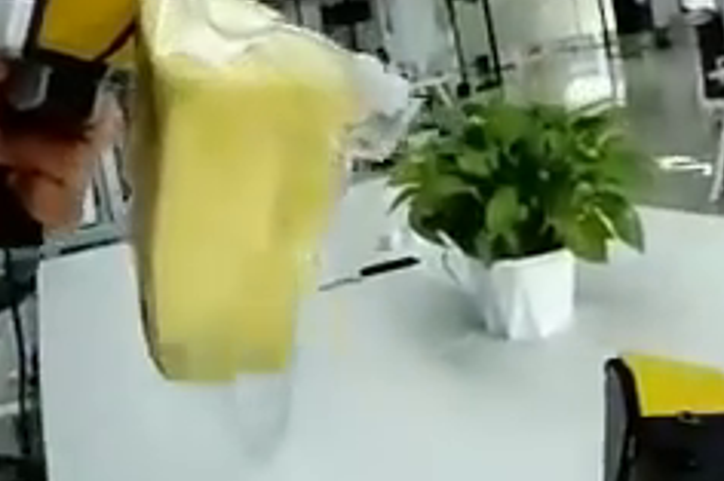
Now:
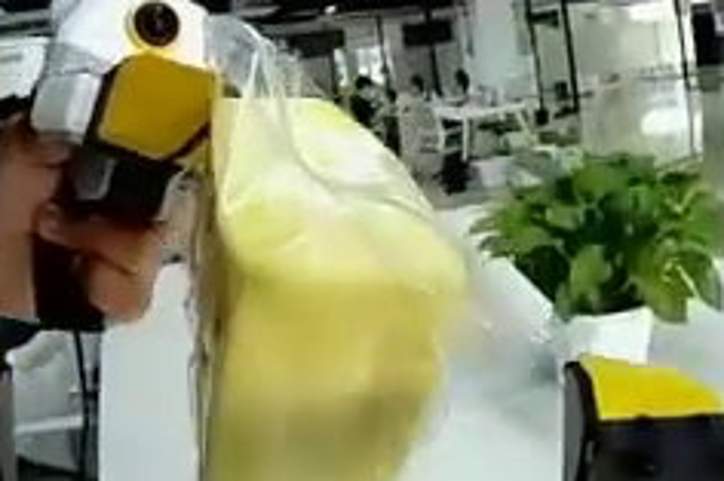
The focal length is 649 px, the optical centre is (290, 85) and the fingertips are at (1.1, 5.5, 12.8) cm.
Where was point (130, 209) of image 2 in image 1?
[64, 119]
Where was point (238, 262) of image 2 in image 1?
[167, 81]
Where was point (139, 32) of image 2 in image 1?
out of view
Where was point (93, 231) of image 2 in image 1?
[29, 147]
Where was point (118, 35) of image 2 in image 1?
out of view
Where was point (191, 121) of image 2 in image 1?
[119, 20]
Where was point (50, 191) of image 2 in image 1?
out of view
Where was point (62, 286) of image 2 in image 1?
[2, 205]
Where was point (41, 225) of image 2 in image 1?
out of view
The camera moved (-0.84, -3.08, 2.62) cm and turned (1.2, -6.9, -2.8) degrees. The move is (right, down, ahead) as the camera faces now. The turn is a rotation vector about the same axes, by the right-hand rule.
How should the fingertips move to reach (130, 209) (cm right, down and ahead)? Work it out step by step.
Same point in image 1: (64, 119)
Lens distortion: small
Without the rotation = (64, 119) rotated by (-1.2, 6.9, 2.8) degrees = (147, 122)
Parallax in y = 122 − 209 = -87 px
Pixels from centre = 122 − 85 = 37 px
Depth = (focal length × move down − pixels from centre × move ahead) / parallax = (649 × (-3.08) − 37 × 2.62) / (-87) = (-1998.92 − 96.94) / (-87) = -2095.86 / (-87) = 24.1 cm
Right of the camera ≈ -6.1 cm
Down from the camera ≈ 4.8 cm
From the fingertips = (right, down, depth) − fingertips = (-6.1, 4.8, 24.1) − (1.1, 5.5, 12.8) = (-7.2, -0.7, 11.3) cm
Is that point where the fingertips would close? no
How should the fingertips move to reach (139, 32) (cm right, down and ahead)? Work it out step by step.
Same point in image 1: out of view, so can't triangulate
Estimated depth ≈ 28.3 cm
Right of the camera = (x − centre x) × depth / focal length = (139 − 290) × 28.3 / 649 = -6.6 cm
Down from the camera = (y − centre y) × depth / focal length = (32 − 85) × 28.3 / 649 = -2.3 cm
From the fingertips = (right, down, depth) − fingertips = (-6.6, -2.3, 28.3) − (1.1, 5.5, 12.8) = (-7.7, -7.8, 15.5) cm
Is that point where the fingertips would close? no
